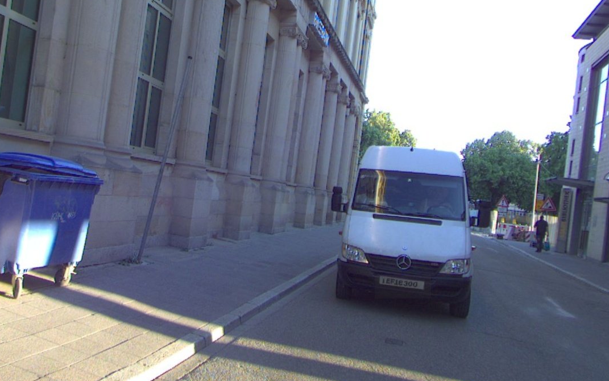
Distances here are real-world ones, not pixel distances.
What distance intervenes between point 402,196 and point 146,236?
14.7 ft

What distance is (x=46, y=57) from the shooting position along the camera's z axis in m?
6.72

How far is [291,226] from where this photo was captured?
20.2 meters

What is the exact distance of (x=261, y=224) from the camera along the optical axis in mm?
16291

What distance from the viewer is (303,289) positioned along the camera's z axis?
370 inches

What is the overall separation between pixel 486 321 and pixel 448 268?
118 cm

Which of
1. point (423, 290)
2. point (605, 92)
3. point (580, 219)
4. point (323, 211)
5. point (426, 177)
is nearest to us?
point (423, 290)

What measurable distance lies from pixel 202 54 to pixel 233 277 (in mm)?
4297

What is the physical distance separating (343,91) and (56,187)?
2257 cm

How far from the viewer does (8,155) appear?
17.7 ft

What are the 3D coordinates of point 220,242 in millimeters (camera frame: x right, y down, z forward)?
(-1881, 1103, 12247)

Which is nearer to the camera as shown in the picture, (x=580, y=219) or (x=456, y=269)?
(x=456, y=269)

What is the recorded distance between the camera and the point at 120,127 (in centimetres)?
774

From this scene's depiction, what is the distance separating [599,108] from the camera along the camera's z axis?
1225 inches

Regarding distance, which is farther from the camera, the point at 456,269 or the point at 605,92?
the point at 605,92

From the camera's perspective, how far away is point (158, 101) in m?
10.4

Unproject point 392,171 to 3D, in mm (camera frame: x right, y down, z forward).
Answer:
(1348, -299, 9233)

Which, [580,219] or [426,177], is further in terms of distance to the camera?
[580,219]

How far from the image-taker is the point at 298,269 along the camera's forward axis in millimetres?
10954

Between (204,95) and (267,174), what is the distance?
600 cm

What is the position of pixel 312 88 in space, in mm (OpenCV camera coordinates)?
(234, -3601, 20852)

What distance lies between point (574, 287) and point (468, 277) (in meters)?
9.49

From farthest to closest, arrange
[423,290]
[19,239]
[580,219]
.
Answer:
1. [580,219]
2. [423,290]
3. [19,239]
